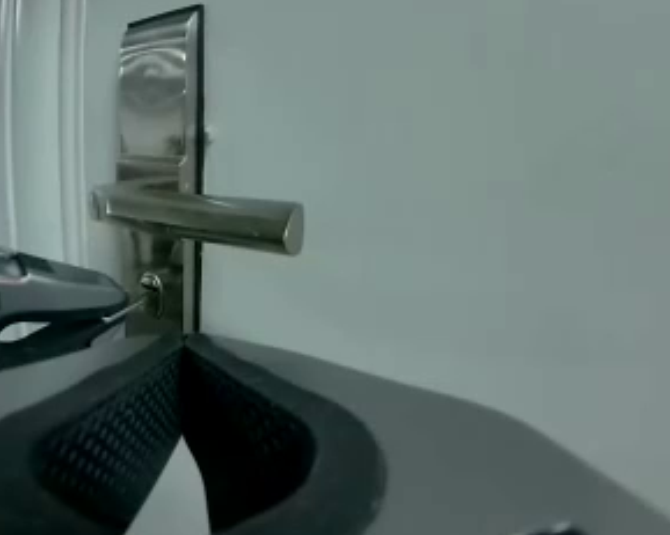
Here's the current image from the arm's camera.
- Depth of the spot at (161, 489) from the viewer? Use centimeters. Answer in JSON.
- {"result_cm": 32.2}
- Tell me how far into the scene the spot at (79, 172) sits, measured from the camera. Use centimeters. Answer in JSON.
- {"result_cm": 22.9}
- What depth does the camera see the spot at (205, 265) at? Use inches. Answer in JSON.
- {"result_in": 8.8}
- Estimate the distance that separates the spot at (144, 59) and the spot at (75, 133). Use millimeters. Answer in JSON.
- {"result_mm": 103}
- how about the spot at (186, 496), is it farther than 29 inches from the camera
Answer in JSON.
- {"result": false}
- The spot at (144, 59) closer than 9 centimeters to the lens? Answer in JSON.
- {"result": false}
